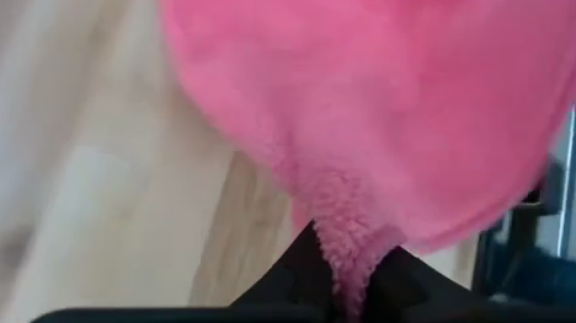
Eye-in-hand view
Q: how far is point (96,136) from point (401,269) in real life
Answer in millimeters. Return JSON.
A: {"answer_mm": 203}
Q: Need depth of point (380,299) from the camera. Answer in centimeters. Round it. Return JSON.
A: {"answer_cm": 7}
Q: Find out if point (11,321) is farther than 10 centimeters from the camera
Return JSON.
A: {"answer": true}
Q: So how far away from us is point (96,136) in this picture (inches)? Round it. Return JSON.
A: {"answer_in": 9}
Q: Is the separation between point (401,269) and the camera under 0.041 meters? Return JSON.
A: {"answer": false}
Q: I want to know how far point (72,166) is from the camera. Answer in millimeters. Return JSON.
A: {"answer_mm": 218}
